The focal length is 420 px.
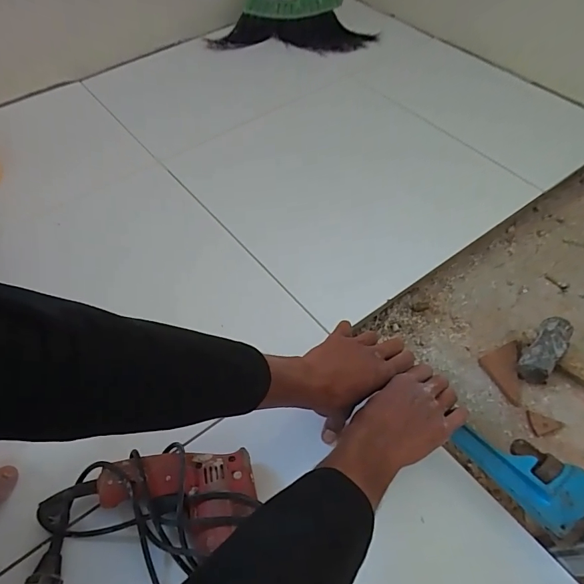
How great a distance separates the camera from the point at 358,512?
27.9 cm

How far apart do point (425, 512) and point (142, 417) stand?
35.7cm

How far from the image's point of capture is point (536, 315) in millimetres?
732

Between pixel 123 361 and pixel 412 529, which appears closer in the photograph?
pixel 123 361

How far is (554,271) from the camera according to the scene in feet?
2.58

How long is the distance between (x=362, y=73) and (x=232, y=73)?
0.35 meters

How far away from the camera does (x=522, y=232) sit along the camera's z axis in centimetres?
83.3

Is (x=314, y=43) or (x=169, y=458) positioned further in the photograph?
(x=314, y=43)

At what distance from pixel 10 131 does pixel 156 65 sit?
1.496 feet

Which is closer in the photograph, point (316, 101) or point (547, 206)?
point (547, 206)

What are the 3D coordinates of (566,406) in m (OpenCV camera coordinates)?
(0.390, 0.169, 0.626)

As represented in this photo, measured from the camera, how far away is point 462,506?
1.559ft

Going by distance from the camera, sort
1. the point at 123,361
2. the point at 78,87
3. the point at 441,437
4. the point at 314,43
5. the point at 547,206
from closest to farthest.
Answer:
the point at 123,361 → the point at 441,437 → the point at 547,206 → the point at 78,87 → the point at 314,43

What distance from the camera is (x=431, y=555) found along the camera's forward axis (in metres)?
0.45

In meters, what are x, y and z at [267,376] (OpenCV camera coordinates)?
(-0.021, 0.072, 0.341)

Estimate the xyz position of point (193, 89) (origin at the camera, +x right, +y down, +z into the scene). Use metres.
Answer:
(-0.290, -0.573, 1.259)

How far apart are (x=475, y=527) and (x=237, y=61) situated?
1.17 metres

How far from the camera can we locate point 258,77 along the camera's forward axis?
121.6cm

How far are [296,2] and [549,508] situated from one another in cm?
118.9

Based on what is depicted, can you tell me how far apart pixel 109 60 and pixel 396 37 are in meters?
0.71

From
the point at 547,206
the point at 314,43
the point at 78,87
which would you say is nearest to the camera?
the point at 547,206

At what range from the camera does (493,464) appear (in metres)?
0.46

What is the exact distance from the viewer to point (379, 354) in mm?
483
